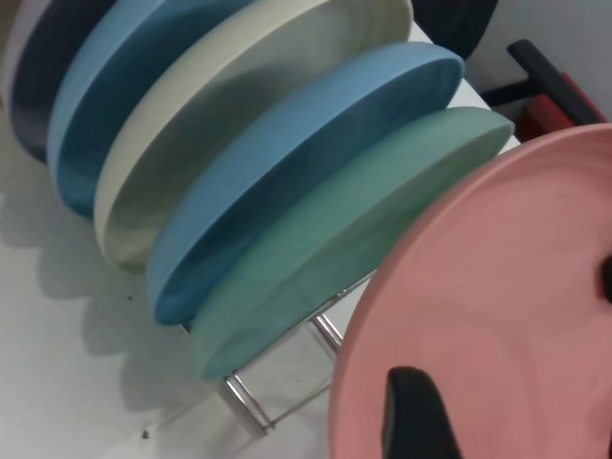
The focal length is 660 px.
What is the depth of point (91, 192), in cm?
35.0
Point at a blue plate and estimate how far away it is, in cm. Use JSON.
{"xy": [312, 133], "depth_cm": 24.8}
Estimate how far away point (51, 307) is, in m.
0.366
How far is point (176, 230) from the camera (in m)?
0.280
